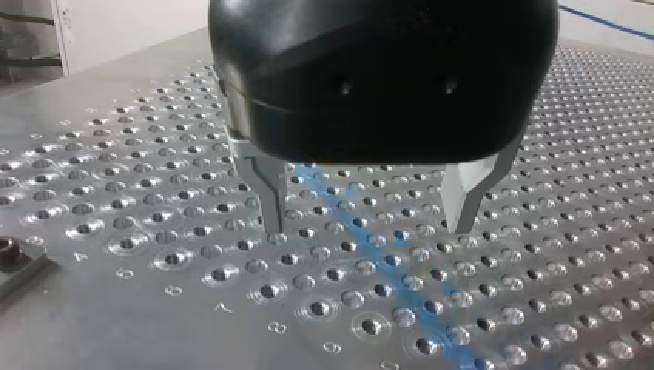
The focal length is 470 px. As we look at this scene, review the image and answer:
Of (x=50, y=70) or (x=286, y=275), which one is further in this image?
(x=50, y=70)

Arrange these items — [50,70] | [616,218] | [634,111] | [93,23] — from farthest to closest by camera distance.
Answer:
[50,70] > [93,23] > [634,111] > [616,218]

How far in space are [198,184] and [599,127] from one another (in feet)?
1.06

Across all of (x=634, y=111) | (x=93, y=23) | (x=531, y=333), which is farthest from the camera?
(x=93, y=23)

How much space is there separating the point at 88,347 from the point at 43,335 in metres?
0.01

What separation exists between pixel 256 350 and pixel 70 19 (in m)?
1.63

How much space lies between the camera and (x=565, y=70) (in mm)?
520

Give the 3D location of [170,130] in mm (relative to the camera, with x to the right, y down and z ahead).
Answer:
(-93, -40, 270)

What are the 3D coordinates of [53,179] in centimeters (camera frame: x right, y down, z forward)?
(-12.8, -0.9, 21.5)

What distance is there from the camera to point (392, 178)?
261 mm

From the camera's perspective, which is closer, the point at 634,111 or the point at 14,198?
the point at 14,198

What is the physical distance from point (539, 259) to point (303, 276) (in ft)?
0.37

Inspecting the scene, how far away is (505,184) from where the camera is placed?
274mm

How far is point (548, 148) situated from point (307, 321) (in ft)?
0.78

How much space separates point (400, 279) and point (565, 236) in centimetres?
10.3

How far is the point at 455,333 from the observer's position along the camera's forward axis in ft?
0.56

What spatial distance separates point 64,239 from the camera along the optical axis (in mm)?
183

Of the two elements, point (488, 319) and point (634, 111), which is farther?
point (634, 111)

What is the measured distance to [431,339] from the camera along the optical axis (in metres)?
0.17

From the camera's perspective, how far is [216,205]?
0.707 feet

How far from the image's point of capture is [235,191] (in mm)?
227

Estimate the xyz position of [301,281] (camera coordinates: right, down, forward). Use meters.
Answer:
(-0.012, 0.032, 0.182)

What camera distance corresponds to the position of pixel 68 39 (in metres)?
1.49
